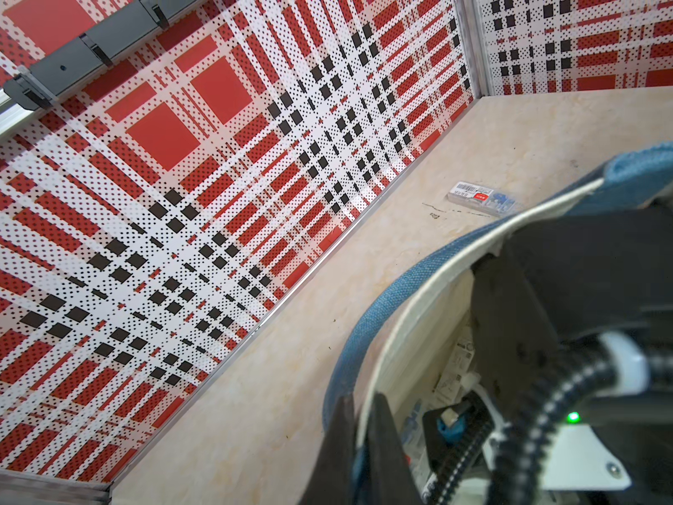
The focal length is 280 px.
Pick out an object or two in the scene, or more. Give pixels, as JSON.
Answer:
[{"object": "canvas bag", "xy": [427, 314]}]

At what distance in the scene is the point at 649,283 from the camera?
7.0cm

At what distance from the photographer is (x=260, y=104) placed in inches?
20.67

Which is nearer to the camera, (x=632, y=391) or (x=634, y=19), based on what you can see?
(x=632, y=391)

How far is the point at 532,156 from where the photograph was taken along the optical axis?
19.61 inches

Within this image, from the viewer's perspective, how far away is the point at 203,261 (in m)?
0.568

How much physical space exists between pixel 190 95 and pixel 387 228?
0.412m

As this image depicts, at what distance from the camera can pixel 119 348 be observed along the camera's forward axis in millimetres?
539

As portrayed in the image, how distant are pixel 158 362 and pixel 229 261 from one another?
225 mm

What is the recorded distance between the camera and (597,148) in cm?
43.5

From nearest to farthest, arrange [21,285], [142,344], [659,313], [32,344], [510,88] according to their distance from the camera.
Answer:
[659,313] < [21,285] < [32,344] < [142,344] < [510,88]

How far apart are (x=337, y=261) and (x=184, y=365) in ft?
1.232

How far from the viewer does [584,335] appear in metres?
0.068

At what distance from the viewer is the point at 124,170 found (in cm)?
45.8

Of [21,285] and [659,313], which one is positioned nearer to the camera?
[659,313]

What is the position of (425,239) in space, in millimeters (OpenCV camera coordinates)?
(168, -24, 516)

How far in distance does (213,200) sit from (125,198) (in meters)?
0.125

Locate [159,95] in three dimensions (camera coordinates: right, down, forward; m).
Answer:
(-0.266, -0.223, 0.447)
